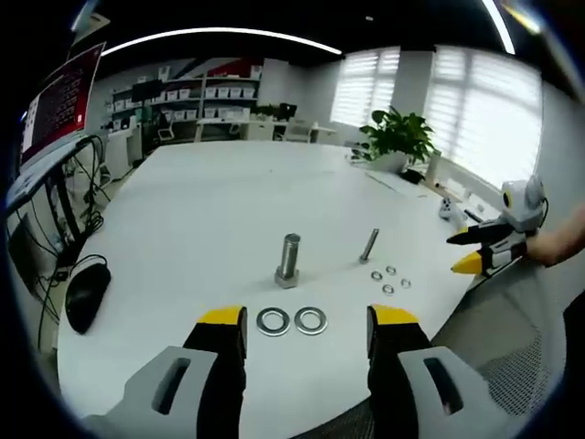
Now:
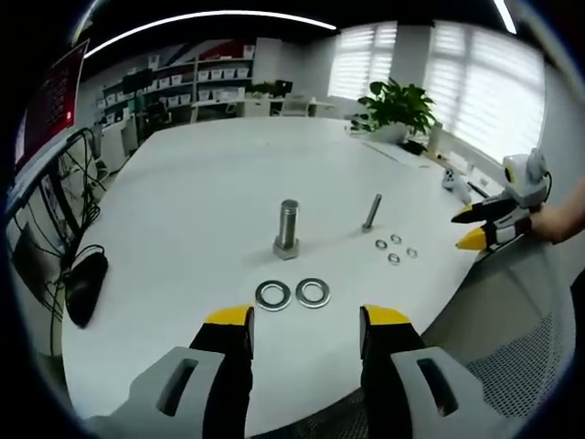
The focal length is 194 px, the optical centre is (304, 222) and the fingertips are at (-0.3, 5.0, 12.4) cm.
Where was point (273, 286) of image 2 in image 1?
[274, 313]
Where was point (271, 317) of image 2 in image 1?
[270, 342]
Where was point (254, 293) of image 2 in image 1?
[255, 318]
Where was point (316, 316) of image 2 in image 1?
[313, 342]
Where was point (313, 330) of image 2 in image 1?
[309, 354]
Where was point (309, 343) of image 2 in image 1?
[306, 366]
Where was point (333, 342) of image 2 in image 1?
[328, 364]
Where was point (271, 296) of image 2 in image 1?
[272, 322]
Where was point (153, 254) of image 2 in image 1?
[155, 272]
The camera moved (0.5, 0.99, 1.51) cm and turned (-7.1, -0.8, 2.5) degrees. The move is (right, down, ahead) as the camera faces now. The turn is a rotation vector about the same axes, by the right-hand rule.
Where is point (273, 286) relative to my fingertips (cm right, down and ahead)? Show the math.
Same point in image 1: (274, 313)
Lens distortion: small
With the camera's turn undone = (274, 313) rotated by (7.1, 0.8, -2.5) degrees = (281, 286)
Shift in x = 281 - 273 = 8 px, too small to triangulate
Depth by eye ≈ 19.5 cm
Right of the camera ≈ -3.2 cm
Down from the camera ≈ 6.8 cm
From the fingertips = (right, down, depth) - fingertips = (-3.2, 6.8, 19.5) - (-0.3, 5.0, 12.4) = (-2.9, 1.8, 7.1) cm
Between the fingers? no
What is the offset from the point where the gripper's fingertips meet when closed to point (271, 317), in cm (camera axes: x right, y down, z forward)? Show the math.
Same point in image 1: (270, 342)
Lens distortion: too large to triangulate
Depth by eye ≈ 16.7 cm
Right of the camera ≈ -3.2 cm
Down from the camera ≈ 9.1 cm
From the fingertips = (right, down, depth) - fingertips = (-3.2, 9.1, 16.7) - (-0.3, 5.0, 12.4) = (-2.9, 4.1, 4.3) cm
Between the fingers? no
